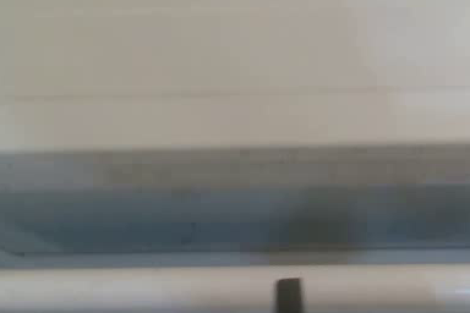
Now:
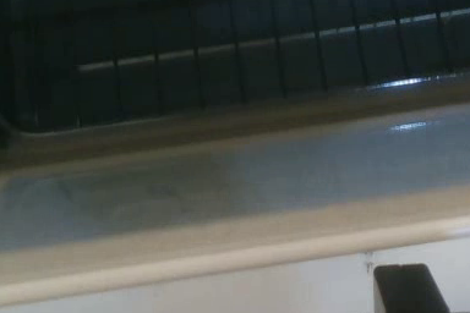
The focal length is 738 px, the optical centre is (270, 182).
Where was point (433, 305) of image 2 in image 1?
on the gripper
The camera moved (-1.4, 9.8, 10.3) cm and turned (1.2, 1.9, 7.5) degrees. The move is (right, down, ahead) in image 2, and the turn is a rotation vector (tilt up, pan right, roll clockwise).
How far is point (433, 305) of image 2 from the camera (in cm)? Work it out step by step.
In image 1: it moves with the camera, so can't triangulate
Depth by eye: about 14.9 cm
